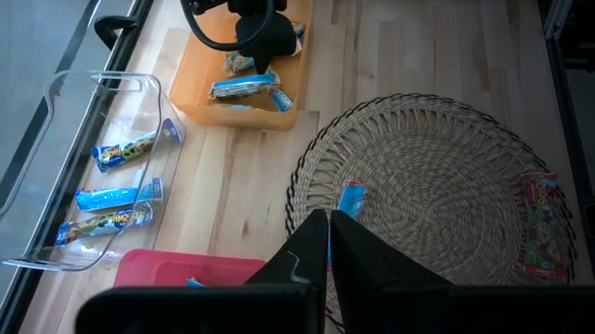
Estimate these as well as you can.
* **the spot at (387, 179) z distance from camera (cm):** 43
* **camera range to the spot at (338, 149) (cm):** 45
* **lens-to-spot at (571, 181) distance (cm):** 41
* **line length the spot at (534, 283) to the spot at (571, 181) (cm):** 16
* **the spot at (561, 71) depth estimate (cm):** 48
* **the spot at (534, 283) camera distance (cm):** 37
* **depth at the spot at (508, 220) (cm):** 40
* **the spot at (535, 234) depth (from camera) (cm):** 37
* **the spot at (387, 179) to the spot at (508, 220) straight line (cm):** 16
